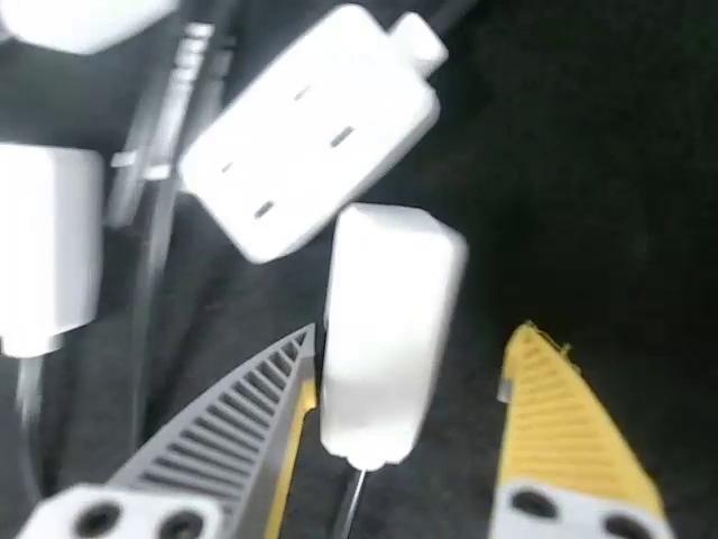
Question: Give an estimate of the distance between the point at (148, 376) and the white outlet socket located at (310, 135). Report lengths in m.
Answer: 0.084 m.

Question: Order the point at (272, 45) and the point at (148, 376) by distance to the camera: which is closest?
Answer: The point at (272, 45).

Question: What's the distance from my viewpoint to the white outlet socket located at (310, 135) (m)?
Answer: 0.103 m.

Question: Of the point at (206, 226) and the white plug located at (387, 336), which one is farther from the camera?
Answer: The point at (206, 226).

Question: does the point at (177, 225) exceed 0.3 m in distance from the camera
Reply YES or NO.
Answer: NO.

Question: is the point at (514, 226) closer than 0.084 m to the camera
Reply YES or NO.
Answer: NO.

